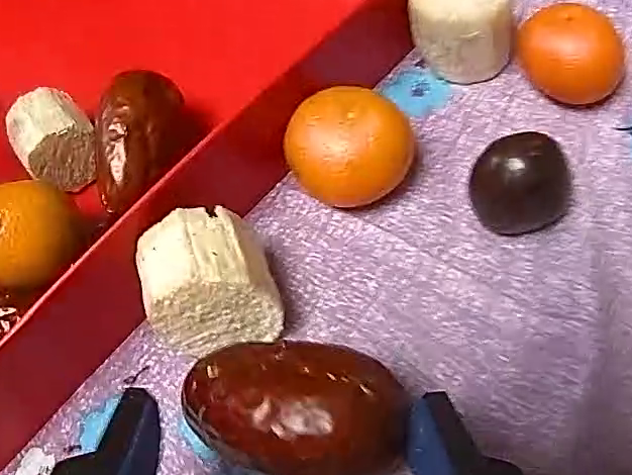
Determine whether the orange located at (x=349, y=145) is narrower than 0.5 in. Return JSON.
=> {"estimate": false}
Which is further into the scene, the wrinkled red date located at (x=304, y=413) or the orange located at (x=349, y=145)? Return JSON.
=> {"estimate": "orange"}
